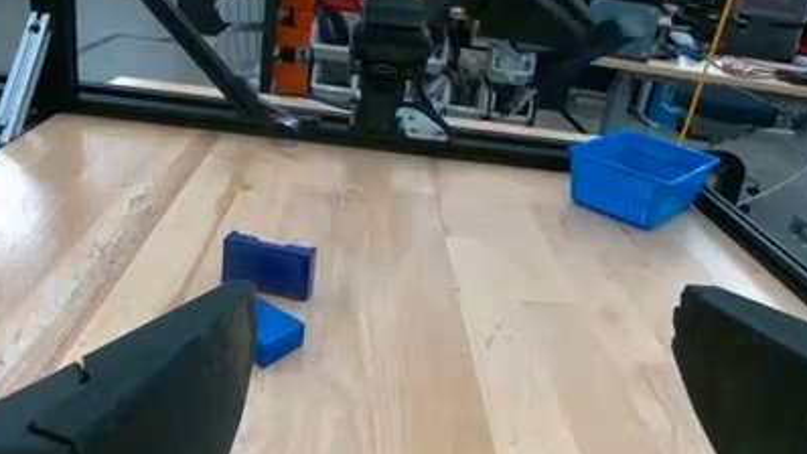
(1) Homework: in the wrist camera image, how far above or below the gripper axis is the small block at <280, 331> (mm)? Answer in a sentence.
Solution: In the wrist camera image, the vertical offset of the small block at <280, 331> from the gripper's pointing line is 154 mm down.
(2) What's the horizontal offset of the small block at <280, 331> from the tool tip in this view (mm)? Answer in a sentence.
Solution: The left/right gap between the gripper fingers and the small block at <280, 331> measures 80 mm to the left.
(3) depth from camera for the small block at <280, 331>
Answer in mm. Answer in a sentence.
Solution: The picture puts the small block at <280, 331> at a depth of 384 mm.
